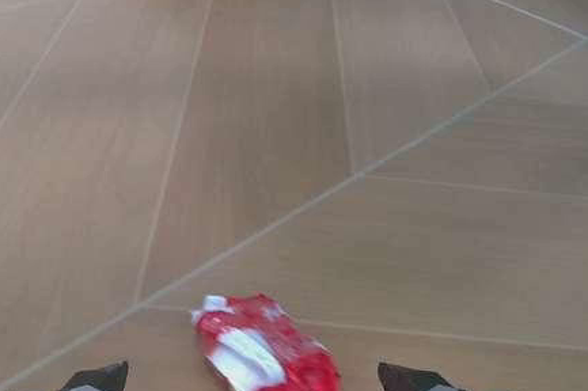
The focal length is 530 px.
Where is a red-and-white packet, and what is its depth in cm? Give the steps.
Position in the image: (281, 375)
Edge pixels: (230, 385), (304, 334)
Size in the image = √((304 − 230)² + (385 − 334)²) = 90 px
Physical size ≈ 4.6 cm
Distance = focal length × physical size / size in the image = 530 × 4.6 / 90 = 27.1 cm
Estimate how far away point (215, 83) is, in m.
0.483
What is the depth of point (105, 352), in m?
0.292
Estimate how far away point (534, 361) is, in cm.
30.2
